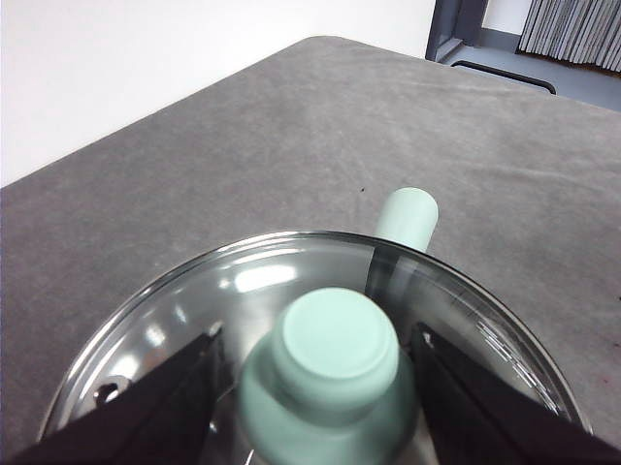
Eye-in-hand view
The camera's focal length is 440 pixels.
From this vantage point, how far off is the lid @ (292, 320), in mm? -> 109mm
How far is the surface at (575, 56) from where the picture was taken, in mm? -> 2722mm
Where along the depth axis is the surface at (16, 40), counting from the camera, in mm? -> 388mm
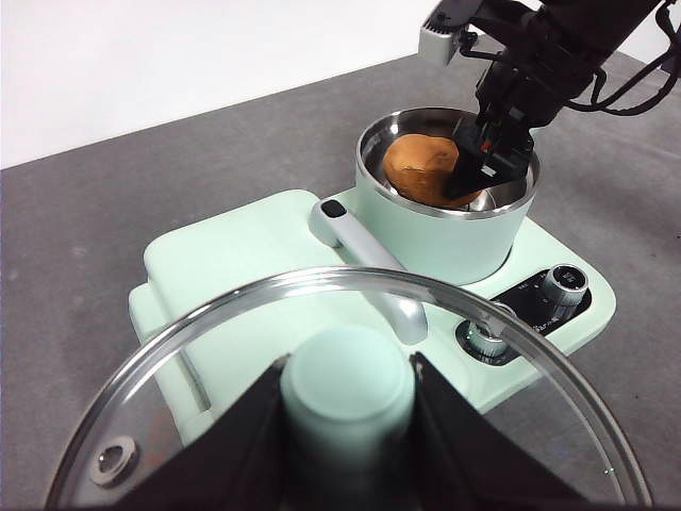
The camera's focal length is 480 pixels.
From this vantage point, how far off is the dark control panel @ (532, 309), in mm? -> 411mm
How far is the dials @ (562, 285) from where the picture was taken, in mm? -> 409mm
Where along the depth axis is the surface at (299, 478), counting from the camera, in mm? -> 106mm
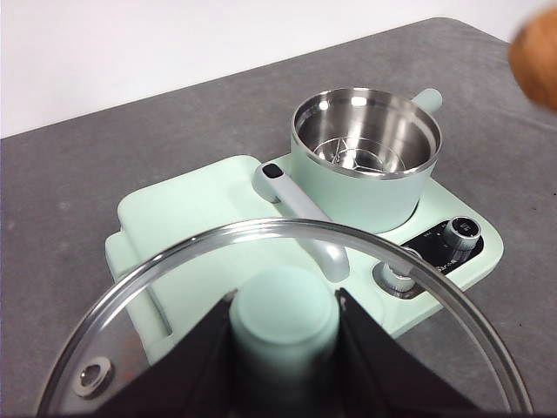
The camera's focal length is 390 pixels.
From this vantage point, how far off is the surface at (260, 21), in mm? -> 733mm
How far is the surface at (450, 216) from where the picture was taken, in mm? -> 451mm
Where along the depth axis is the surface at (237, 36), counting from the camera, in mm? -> 724mm
